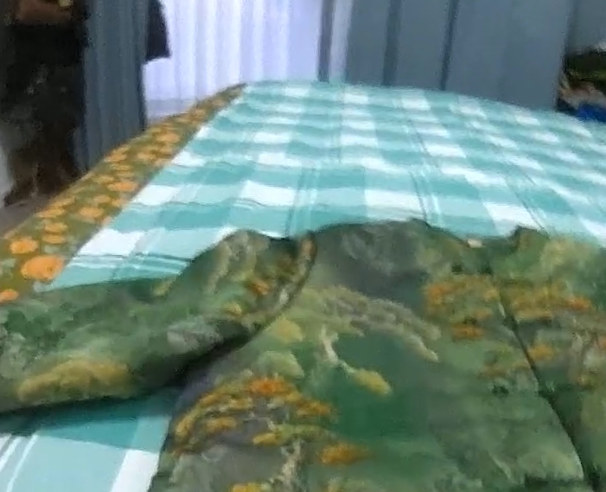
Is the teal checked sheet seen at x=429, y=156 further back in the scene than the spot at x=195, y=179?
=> yes
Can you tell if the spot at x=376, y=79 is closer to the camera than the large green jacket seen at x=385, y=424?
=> no
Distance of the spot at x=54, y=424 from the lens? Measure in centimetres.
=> approximately 35.0 centimetres
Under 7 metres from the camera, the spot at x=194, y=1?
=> yes
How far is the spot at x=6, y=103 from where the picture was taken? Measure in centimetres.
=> approximately 212.9 centimetres
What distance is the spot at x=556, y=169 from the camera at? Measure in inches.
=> approximately 41.6 inches
